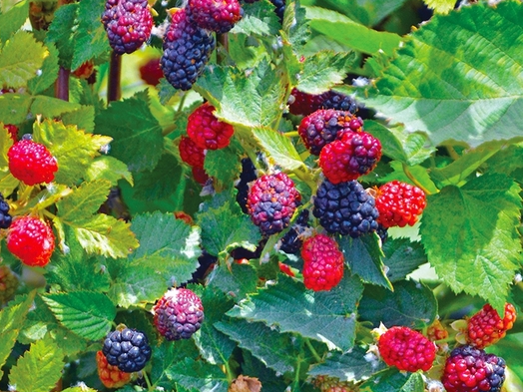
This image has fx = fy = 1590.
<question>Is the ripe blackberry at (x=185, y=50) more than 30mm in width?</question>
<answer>No</answer>
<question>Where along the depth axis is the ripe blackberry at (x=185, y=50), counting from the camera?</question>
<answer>About 22.5in</answer>
